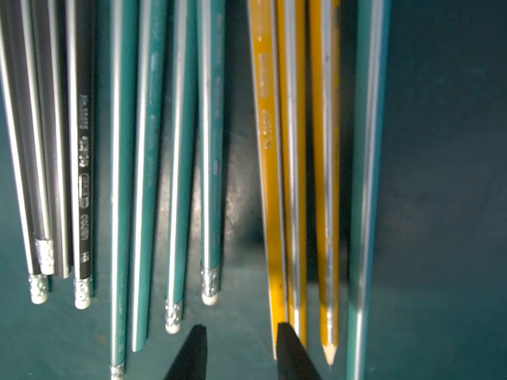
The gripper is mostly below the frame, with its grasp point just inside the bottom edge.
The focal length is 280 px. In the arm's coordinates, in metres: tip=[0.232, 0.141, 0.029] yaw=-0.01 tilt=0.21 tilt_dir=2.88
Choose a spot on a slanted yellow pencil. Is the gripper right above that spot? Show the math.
Slanted yellow pencil: at (298, 277)
Where the gripper would land: (259, 300)
Offset right in the image ≈ 0.014 m
Offset up in the image ≈ 0.018 m
Image right, in the arm's axes = (cos(yaw), sin(yaw)) = (cos(-0.01), sin(-0.01)) = (1.000, -0.010)
Image up, in the arm's axes = (-sin(yaw), cos(yaw)) = (0.010, 1.000)
Move = offset right × image right + offset up × image up = 0.014 × (1.000, -0.010) + 0.018 × (0.010, 1.000) = (0.014, 0.018) m
New position = tip + move = (0.232, 0.141) + (0.014, 0.018) = (0.246, 0.159) m
Distance to move = √(0.014² + 0.018²) = 0.023 m
Lined up (within 0.02 m)? 0.023 ≥ 0.02, so no
